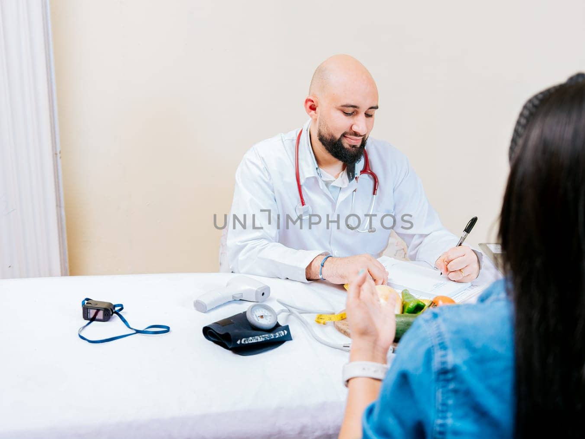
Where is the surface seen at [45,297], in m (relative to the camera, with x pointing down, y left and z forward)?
(0.22, 0.69, 1.43)

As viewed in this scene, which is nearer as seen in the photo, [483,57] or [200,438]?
[200,438]

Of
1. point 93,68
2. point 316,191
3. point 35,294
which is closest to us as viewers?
point 35,294

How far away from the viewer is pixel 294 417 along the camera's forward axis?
101 centimetres

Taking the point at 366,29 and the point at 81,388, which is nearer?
the point at 81,388

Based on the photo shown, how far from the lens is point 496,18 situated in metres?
2.78

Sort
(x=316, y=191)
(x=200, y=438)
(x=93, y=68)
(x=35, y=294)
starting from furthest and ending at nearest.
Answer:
(x=93, y=68), (x=316, y=191), (x=35, y=294), (x=200, y=438)

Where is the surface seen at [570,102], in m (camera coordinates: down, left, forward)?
(-0.14, -0.33, 0.57)

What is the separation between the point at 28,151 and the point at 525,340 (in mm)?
2356

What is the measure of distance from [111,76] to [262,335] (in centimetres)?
180

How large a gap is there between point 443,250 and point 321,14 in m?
1.46

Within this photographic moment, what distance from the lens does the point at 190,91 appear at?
2563 millimetres

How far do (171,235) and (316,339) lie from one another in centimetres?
170

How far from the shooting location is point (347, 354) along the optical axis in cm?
118

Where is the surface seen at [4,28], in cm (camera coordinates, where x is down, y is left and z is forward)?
(-83, 124, 221)

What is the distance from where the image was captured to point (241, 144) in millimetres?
2688

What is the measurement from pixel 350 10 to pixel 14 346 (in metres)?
2.22

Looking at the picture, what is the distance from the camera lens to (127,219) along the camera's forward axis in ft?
8.82

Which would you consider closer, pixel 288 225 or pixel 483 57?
pixel 288 225

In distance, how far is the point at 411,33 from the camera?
8.95 feet

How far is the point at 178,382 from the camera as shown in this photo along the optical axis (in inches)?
41.5

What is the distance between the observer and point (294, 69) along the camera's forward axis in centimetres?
264

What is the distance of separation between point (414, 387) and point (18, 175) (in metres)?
2.27
